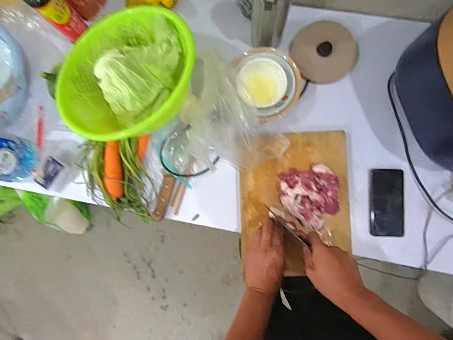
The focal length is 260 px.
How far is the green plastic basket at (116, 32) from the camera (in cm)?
57.2
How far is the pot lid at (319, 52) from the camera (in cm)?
64.3
